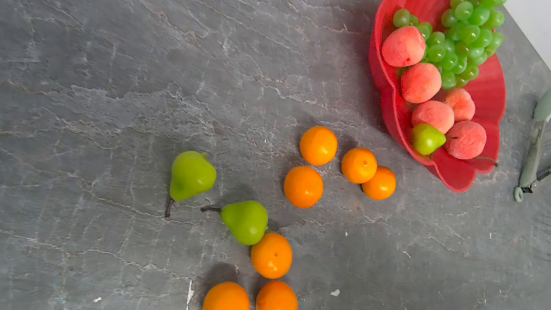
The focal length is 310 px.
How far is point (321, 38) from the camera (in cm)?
31.1
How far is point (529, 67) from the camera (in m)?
0.596
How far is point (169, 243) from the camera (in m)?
0.220
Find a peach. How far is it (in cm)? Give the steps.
Position in the image: (404, 46)
Edges: (394, 30), (412, 64)
Apparent size = sqrt((412 - 394)**2 + (64 - 30)**2) = 38 px
Real size ~ 3.9 cm
Depth = focal length * real size / apparent size = 310 * 3.9 / 38 = 31.8 cm
